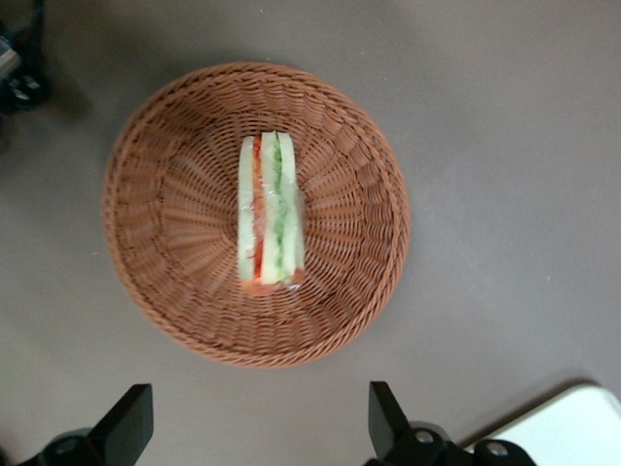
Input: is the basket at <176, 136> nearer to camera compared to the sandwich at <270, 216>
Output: nope
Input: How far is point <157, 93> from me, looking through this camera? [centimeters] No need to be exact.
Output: 33 cm
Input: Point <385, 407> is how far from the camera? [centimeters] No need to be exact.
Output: 12 cm
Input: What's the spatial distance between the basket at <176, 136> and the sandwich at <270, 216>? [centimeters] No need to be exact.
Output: 14 cm
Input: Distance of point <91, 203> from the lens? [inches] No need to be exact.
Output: 16 in
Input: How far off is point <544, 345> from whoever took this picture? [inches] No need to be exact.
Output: 17 in
